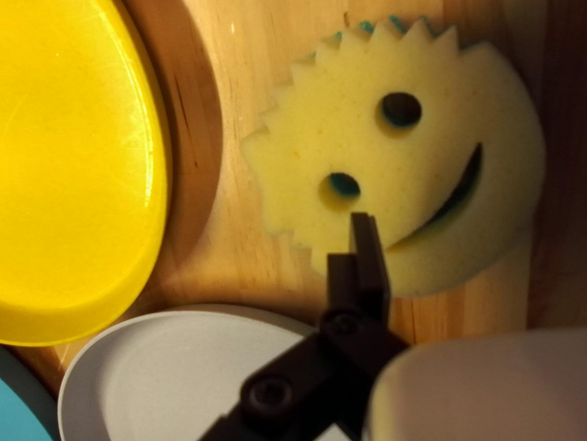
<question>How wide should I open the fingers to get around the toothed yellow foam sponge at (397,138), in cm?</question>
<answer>about 9.8 cm</answer>
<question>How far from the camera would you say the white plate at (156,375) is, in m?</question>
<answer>about 0.291 m</answer>
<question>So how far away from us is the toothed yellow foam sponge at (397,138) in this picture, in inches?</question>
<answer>about 6.3 in</answer>
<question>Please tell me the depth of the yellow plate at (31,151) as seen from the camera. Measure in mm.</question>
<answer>about 242 mm</answer>
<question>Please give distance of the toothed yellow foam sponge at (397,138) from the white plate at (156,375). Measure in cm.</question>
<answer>about 21.6 cm</answer>
